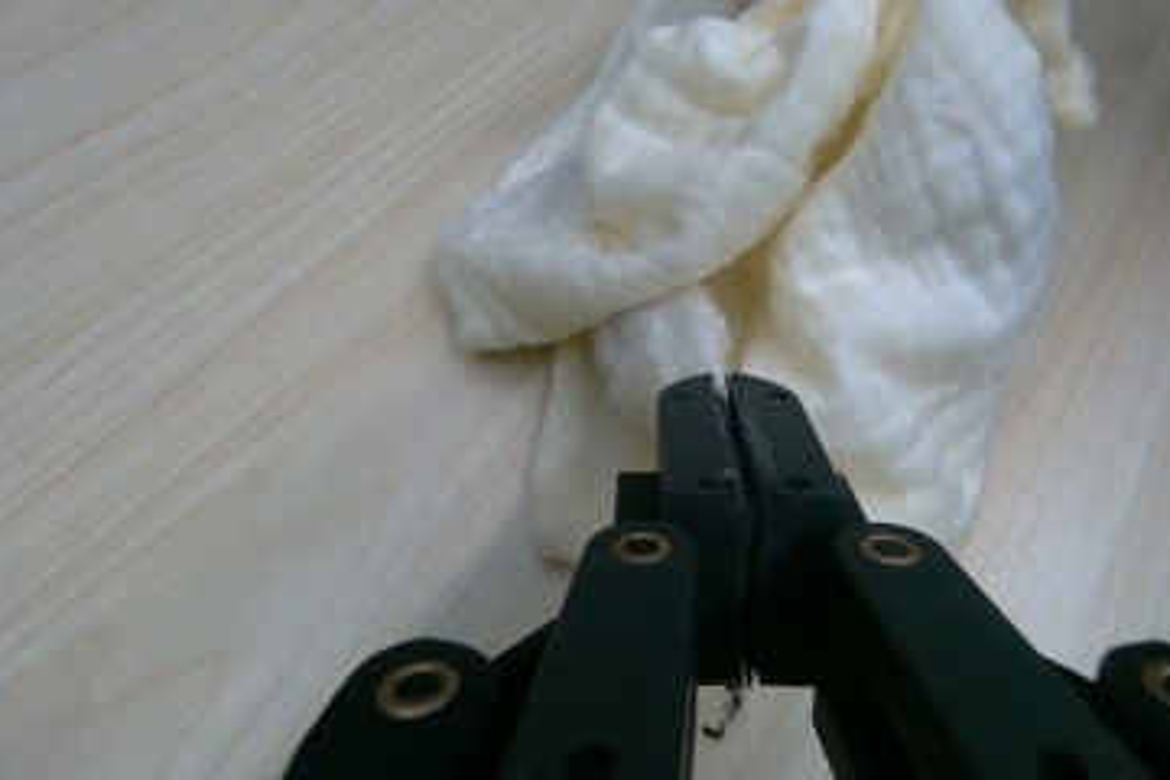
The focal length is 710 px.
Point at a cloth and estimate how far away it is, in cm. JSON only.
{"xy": [846, 209], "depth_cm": 10.8}
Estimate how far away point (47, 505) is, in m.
0.139
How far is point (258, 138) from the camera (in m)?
0.188
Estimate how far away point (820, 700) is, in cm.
7.7
